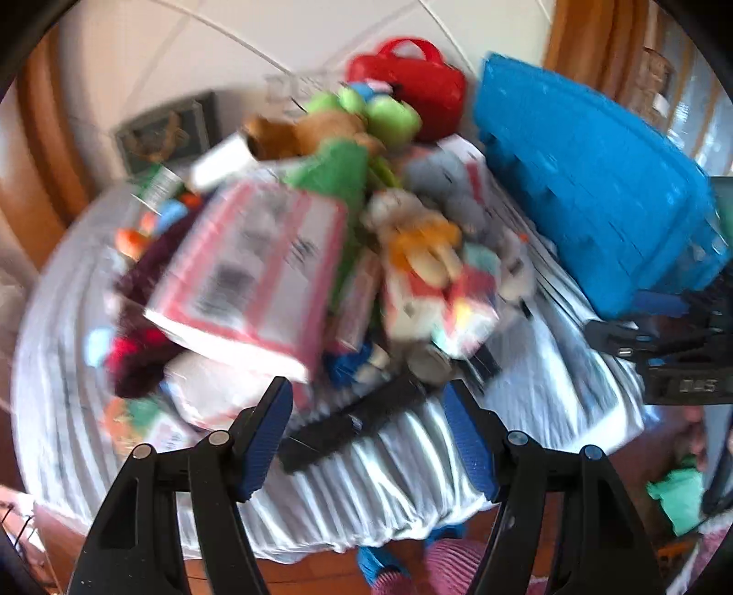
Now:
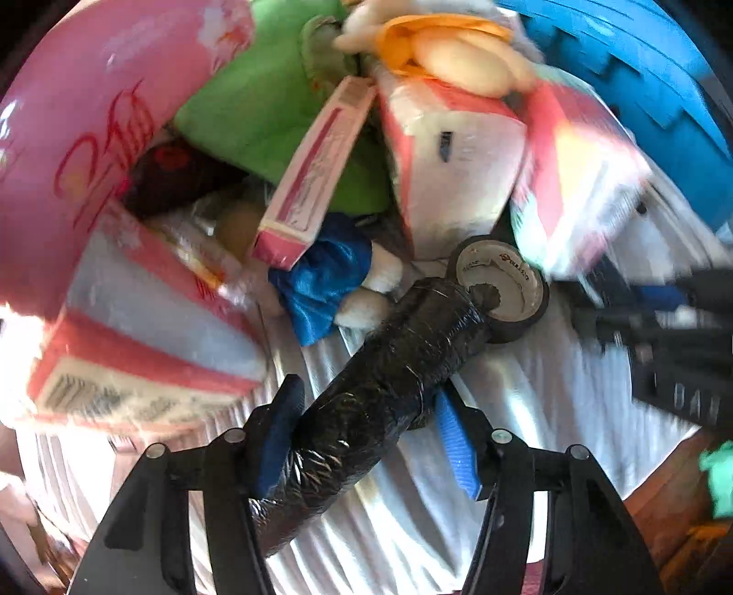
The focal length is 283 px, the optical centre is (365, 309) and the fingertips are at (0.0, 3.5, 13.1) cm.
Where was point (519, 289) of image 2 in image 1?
[440, 366]
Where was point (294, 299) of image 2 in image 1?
[337, 368]
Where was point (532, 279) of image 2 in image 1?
[446, 361]
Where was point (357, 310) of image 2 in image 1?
[364, 373]
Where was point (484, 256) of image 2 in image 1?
[424, 352]
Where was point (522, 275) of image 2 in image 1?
[442, 360]
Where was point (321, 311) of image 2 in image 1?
[349, 373]
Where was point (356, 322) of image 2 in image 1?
[363, 379]
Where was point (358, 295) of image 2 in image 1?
[365, 366]
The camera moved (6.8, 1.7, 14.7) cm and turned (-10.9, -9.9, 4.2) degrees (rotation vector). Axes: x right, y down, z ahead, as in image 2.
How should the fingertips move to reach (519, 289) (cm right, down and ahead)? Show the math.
In image 1: (440, 366)
Lens distortion: too large to triangulate
Estimated depth: about 12.3 cm
Right of the camera: about 7.5 cm
Down from the camera: about -1.0 cm
From the fingertips = (right, down, depth) - fingertips = (7.5, -1.0, 12.3) - (0.0, 3.5, 13.1) = (7.5, -4.5, -0.8) cm
If I closed now, would that point be between the fingertips? no
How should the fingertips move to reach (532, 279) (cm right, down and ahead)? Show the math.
In image 1: (446, 361)
Lens distortion: too large to triangulate
Estimated depth: about 11.6 cm
Right of the camera: about 7.8 cm
Down from the camera: about -1.4 cm
From the fingertips = (right, down, depth) - fingertips = (7.8, -1.4, 11.6) - (0.0, 3.5, 13.1) = (7.8, -4.9, -1.5) cm
If I closed now, would that point be between the fingertips? no
